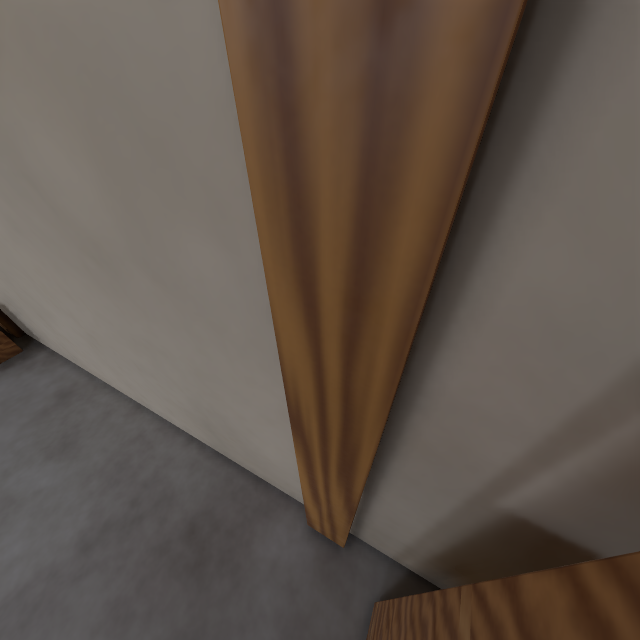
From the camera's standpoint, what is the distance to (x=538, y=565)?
362 mm

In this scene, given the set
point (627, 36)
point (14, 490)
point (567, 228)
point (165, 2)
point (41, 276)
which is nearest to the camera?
point (627, 36)

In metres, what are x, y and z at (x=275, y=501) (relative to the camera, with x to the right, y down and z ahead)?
(-0.142, 0.580, 0.819)

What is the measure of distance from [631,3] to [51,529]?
1.361 metres

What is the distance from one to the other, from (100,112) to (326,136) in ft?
0.811

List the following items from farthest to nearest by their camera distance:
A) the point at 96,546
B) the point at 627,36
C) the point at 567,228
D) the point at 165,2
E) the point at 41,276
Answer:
1. the point at 96,546
2. the point at 41,276
3. the point at 165,2
4. the point at 567,228
5. the point at 627,36

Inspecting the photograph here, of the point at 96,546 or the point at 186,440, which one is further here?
the point at 186,440

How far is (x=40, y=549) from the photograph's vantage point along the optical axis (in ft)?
2.414

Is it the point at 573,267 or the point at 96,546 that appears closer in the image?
the point at 573,267

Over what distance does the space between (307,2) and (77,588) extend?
1.196 metres

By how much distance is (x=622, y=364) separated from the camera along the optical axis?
16.0 cm

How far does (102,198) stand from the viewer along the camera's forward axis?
0.309m

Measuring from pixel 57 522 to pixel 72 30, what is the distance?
3.916ft

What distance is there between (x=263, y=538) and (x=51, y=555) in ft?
1.957

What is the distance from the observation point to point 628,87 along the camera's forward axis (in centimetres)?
10.1

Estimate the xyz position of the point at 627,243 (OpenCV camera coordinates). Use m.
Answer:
(0.152, -0.038, 0.127)

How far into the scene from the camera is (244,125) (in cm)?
13.8

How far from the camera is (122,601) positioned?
2.162ft

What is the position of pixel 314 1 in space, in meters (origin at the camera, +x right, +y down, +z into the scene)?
(-0.002, -0.121, 0.097)

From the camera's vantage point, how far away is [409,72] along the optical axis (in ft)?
0.319

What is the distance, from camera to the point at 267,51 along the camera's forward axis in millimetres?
113

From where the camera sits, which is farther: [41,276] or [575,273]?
[41,276]

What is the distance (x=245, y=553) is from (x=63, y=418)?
921 millimetres
